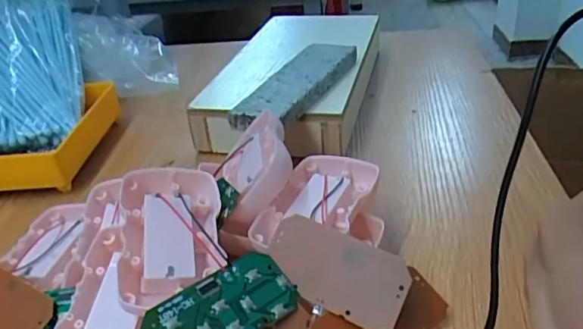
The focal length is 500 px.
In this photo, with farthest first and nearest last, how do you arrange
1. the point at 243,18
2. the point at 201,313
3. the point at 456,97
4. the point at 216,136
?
the point at 243,18 → the point at 456,97 → the point at 216,136 → the point at 201,313

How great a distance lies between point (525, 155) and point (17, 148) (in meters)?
0.418

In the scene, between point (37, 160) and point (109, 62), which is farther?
point (109, 62)

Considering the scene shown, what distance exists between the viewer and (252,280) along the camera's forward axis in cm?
25.5

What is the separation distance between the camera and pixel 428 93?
1.652ft

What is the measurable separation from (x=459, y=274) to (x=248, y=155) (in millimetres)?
150

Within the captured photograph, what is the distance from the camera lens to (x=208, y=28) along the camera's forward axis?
1015mm

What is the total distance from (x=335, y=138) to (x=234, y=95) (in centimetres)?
9.8

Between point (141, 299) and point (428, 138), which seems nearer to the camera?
point (141, 299)

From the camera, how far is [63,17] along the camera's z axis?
555 millimetres

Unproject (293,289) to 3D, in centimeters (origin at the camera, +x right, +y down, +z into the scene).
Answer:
(0.1, 6.4, 26.0)

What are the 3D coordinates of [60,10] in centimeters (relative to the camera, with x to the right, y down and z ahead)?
(-25.4, -16.9, 55.7)

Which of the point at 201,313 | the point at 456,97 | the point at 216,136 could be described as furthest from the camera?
the point at 456,97

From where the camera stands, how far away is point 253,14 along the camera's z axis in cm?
97.1

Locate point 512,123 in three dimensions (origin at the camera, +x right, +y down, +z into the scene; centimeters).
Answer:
(19.5, -3.6, 44.5)

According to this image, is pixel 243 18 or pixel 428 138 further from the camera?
pixel 243 18

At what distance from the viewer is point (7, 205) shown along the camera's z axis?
405mm

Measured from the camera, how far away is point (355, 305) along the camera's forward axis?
0.248 meters

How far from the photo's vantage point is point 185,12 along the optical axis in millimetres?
978

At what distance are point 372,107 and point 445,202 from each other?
0.537 ft

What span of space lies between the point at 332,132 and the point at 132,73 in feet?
0.850

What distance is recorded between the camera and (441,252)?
0.311m

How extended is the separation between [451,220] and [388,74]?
0.923 ft
